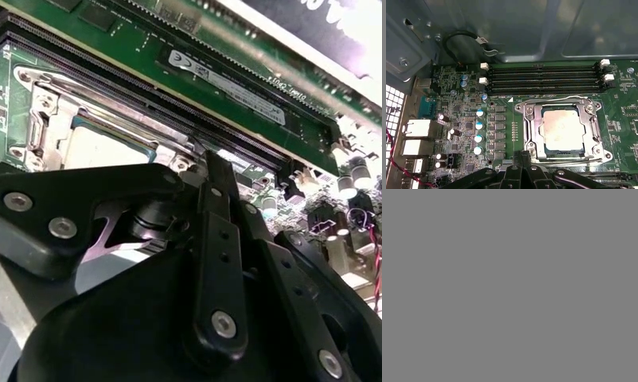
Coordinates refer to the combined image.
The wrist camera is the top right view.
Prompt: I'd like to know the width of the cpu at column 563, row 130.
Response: roughly 49 millimetres

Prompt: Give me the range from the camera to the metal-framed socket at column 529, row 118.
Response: roughly 182 millimetres

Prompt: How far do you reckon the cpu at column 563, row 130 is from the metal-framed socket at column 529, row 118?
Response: roughly 39 millimetres

